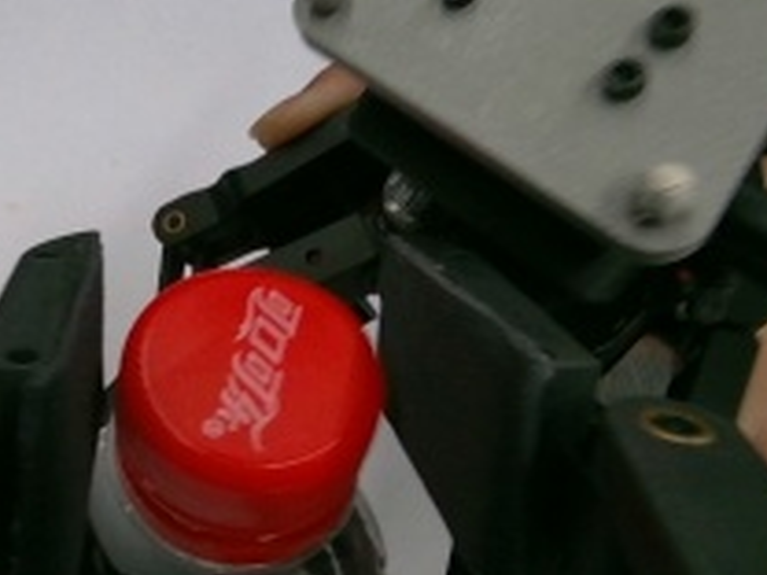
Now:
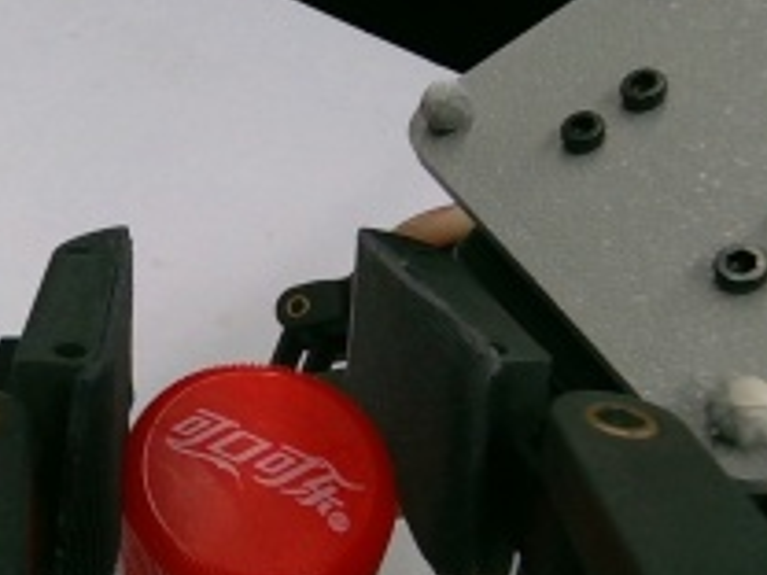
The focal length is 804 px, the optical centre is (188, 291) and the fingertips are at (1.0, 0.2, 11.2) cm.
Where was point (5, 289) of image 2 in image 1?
out of view
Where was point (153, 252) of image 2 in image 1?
[7, 198]
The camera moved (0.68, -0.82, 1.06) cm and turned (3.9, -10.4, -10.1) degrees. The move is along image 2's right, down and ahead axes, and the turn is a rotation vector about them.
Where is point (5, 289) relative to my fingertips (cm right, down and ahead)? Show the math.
In image 1: out of view, so can't triangulate
Depth by eye ≈ 35.6 cm
Right of the camera = (x − centre x) × depth / focal length = (5 − 188) × 35.6 / 804 = -8.1 cm
Down from the camera = (y − centre y) × depth / focal length = (289 − 291) × 35.6 / 804 = -0.1 cm
Offset = (right, down, depth) − fingertips = (-8.1, -0.1, 35.6) − (1.0, 0.2, 11.2) = (-9.1, -0.3, 24.4) cm
Between the fingers? no
